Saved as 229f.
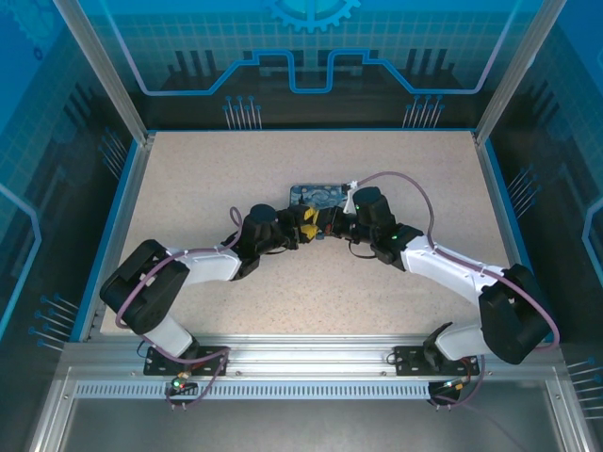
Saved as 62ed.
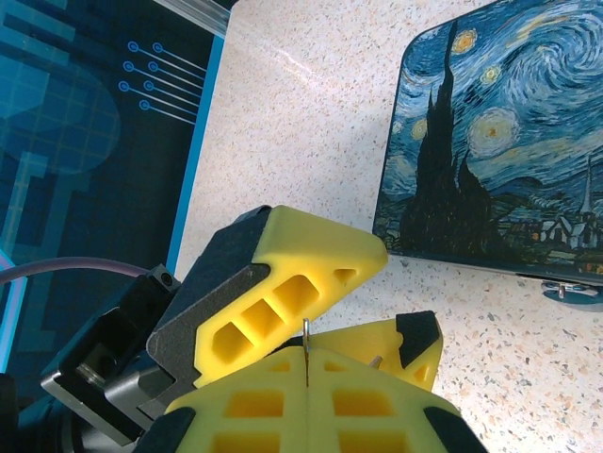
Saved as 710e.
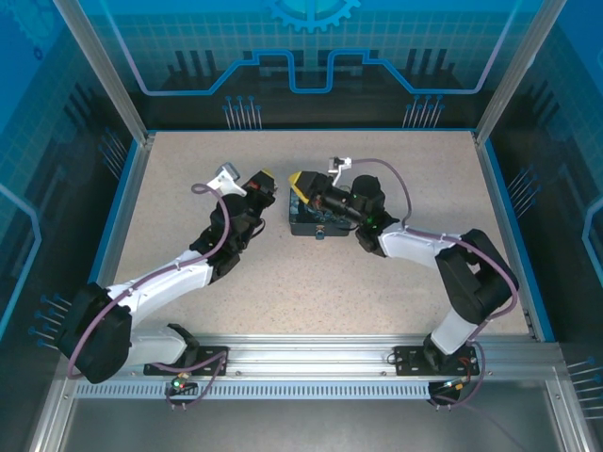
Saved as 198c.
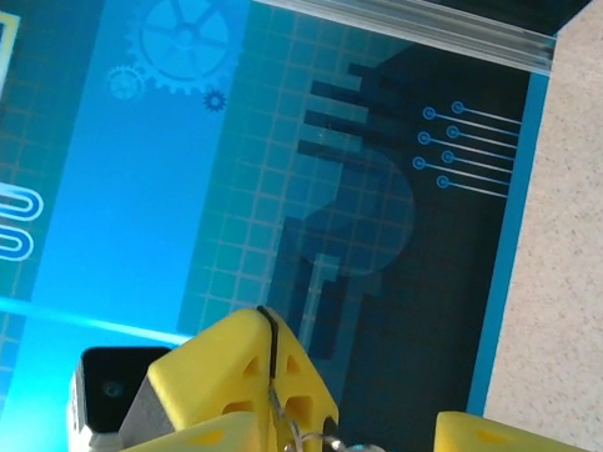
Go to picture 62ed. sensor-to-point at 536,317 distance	20.3 centimeters
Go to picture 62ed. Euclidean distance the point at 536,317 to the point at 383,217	10.2 centimeters
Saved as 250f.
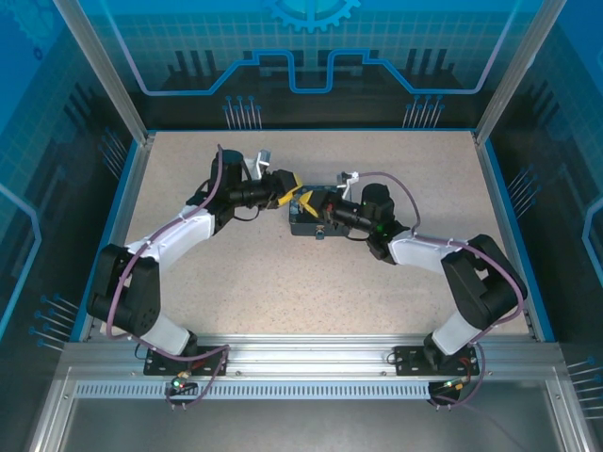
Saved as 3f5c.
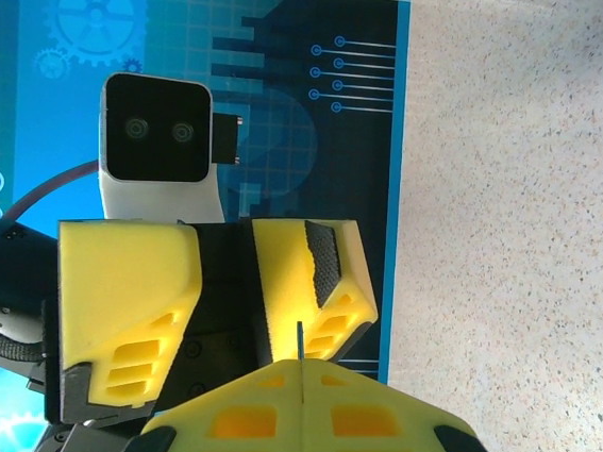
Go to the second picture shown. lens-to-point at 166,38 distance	67.5 centimeters
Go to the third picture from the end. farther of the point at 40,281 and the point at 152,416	the point at 40,281
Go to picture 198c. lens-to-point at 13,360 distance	65.0 centimeters
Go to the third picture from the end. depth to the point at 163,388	13.6 centimeters
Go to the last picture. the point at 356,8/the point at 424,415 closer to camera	the point at 424,415
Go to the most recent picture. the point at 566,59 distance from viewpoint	30.3 centimeters
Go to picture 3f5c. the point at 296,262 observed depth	12.3 centimeters
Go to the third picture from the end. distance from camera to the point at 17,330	65.3 centimeters
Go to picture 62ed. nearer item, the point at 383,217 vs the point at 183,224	the point at 383,217
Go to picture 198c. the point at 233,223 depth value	67.3 centimeters
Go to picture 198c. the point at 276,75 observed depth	69.3 centimeters
